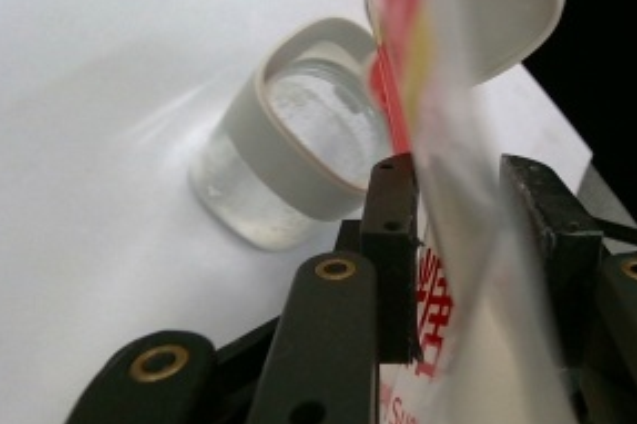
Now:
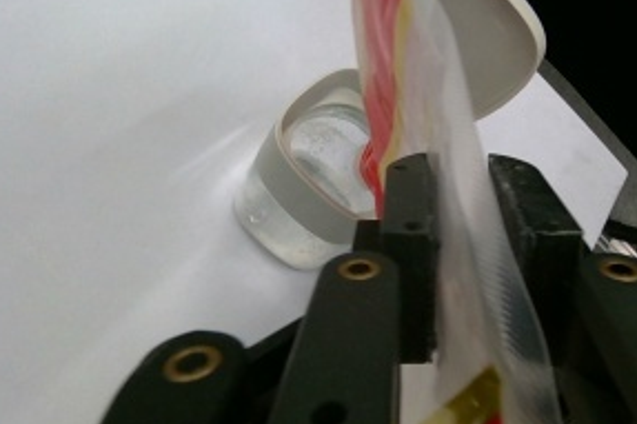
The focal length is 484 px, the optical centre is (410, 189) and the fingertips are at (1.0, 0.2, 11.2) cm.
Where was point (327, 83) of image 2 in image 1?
[308, 35]
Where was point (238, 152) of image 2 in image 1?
[194, 115]
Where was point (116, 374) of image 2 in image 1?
[59, 371]
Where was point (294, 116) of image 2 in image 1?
[276, 68]
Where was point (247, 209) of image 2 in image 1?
[207, 180]
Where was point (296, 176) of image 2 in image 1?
[280, 138]
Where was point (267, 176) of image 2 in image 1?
[241, 139]
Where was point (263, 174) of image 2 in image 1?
[235, 137]
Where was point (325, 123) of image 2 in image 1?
[299, 83]
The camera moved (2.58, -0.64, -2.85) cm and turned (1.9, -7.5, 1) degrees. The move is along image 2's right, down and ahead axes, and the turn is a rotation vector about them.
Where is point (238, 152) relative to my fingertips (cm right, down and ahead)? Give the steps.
In image 1: (194, 115)
Lens distortion: small
With the camera's turn undone = (194, 115) rotated by (-1.9, 7.5, -1) degrees = (266, 138)
Parallax in x = 266 - 238 = 28 px
Pixels from centre = 266 - 410 = -144 px
Depth = (focal length * move right - pixels from centre * move ahead) / parallax = (484 * 2.58 - (-144) * (-2.85)) / 28 = (1248.72 - 410.4) / 28 = 838.32 / 28 = 29.9 cm
Right of the camera = (x - centre x) * depth / focal length = (238 - 410) * 29.9 / 484 = -10.6 cm
Down from the camera = (y - centre y) * depth / focal length = (152 - 189) * 29.9 / 484 = -2.3 cm
From the fingertips = (right, down, depth) - fingertips = (-10.6, -2.3, 29.9) - (1.0, 0.2, 11.2) = (-11.6, -2.5, 18.7) cm
Between the fingers? no
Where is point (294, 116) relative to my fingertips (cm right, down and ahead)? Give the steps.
In image 1: (276, 68)
Lens distortion: small
With the camera's turn undone = (276, 68) rotated by (-1.9, 7.5, -1) degrees = (341, 90)
Parallax in x = 341 - 294 = 47 px
Pixels from centre = 341 - 410 = -69 px
Depth = (focal length * move right - pixels from centre * move ahead) / parallax = (484 * 2.58 - (-69) * (-2.85)) / 47 = (1248.72 - 196.65) / 47 = 1052.07 / 47 = 22.4 cm
Right of the camera = (x - centre x) * depth / focal length = (294 - 410) * 22.4 / 484 = -5.4 cm
Down from the camera = (y - centre y) * depth / focal length = (116 - 189) * 22.4 / 484 = -3.4 cm
From the fingertips = (right, down, depth) - fingertips = (-5.4, -3.4, 22.4) - (1.0, 0.2, 11.2) = (-6.4, -3.6, 11.2) cm
Between the fingers? no
